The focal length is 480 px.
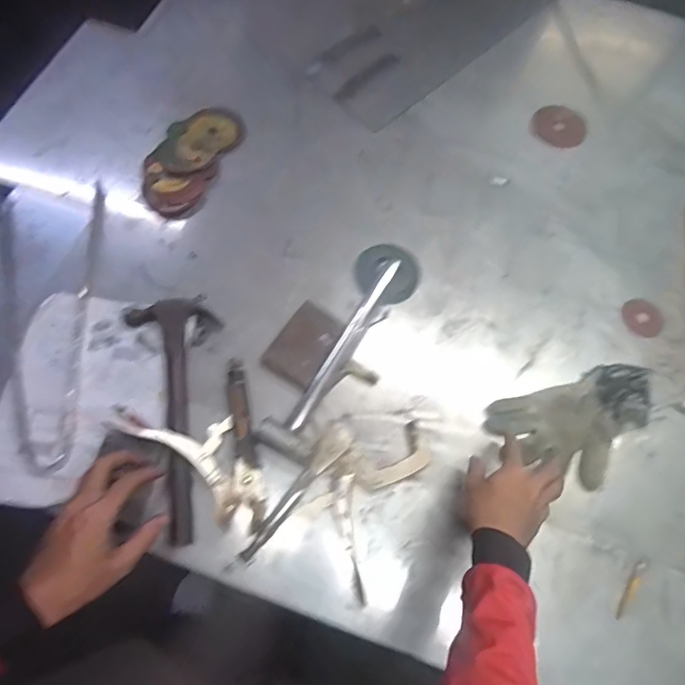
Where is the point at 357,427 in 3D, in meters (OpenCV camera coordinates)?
(0.020, 0.112, 0.632)

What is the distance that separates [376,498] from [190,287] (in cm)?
39.0

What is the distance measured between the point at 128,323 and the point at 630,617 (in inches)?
28.74

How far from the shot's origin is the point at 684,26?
100.4cm

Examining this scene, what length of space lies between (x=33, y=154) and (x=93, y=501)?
23.07 inches

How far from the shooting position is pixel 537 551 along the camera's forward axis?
59.5cm

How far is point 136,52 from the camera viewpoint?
0.836m

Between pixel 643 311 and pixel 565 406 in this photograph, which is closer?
pixel 565 406

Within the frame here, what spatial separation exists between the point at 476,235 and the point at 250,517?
53.1cm

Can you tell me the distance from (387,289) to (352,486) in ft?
0.926

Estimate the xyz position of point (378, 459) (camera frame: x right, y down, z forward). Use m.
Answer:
(0.047, 0.151, 0.621)

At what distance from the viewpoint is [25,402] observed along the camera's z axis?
2.019 feet

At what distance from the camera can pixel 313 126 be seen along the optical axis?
81.8 centimetres

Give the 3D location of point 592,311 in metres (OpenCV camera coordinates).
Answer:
(0.374, -0.047, 0.716)

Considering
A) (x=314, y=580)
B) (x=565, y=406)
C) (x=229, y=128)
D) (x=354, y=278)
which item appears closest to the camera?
(x=314, y=580)

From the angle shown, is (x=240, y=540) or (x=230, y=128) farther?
(x=230, y=128)

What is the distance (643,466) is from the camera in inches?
24.89

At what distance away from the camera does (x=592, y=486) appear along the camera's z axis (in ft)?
2.005

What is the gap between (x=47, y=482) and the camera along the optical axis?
0.579m

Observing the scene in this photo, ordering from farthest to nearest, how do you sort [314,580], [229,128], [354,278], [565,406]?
[229,128]
[354,278]
[565,406]
[314,580]

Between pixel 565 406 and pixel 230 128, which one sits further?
pixel 230 128

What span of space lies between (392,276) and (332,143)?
28.7cm

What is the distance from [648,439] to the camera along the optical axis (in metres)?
0.644
